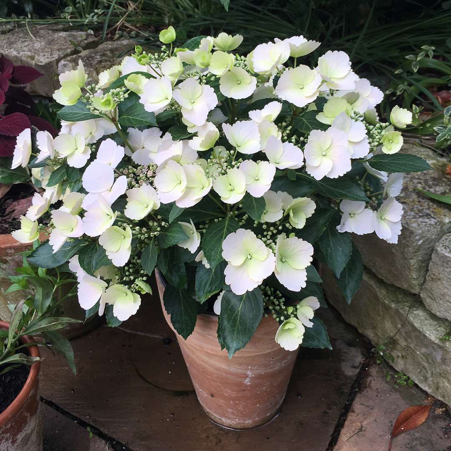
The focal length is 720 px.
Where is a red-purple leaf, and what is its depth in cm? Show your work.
Pixel: (24, 74)
Edge pixels: (12, 76), (42, 74)
Size in the image = √((42 - 12)² + (76 - 74)²) = 30 px
Real size ≈ 4.3 cm
Distance from the camera = focal length · real size / size in the image = 720 · 4.3 / 30 = 103.2 cm
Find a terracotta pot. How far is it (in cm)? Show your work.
Pixel: (235, 376)
Edge pixels: (155, 274), (277, 409)
Size in the image = √((277 - 155)² + (409 - 274)²) = 182 px
Real size ≈ 21.9 cm
Distance from the camera = focal length · real size / size in the image = 720 · 21.9 / 182 = 86.6 cm
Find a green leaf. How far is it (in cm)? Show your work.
Pixel: (238, 319)
Edge pixels: (229, 357), (257, 287)
Size in the image = √((257 - 229)² + (357 - 287)²) = 75 px
Real size ≈ 7.6 cm
Distance from the camera = focal length · real size / size in the image = 720 · 7.6 / 75 = 73.0 cm
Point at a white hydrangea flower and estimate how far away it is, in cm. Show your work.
Pixel: (246, 261)
Edge pixels: (242, 229), (249, 290)
Size in the image = √((249 - 242)² + (290 - 229)²) = 61 px
Real size ≈ 5.7 cm
Distance from the camera = focal length · real size / size in the image = 720 · 5.7 / 61 = 67.3 cm
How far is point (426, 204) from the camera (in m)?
0.911
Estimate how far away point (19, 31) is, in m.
1.342
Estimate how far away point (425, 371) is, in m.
0.954
